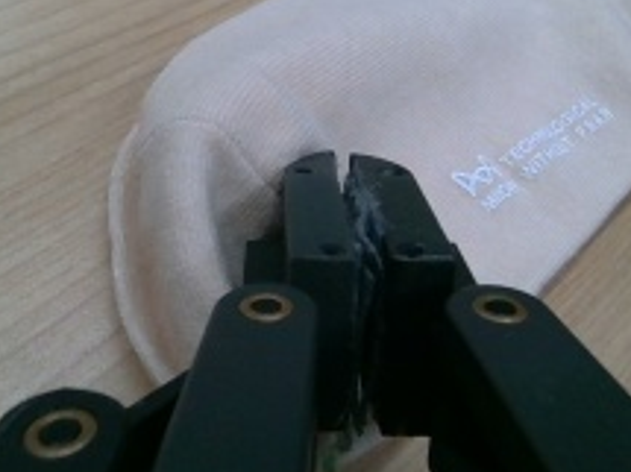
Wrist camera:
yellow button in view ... NO.
the sock at [479, 68]–the point at [294, 250] distance ... 3.1in.
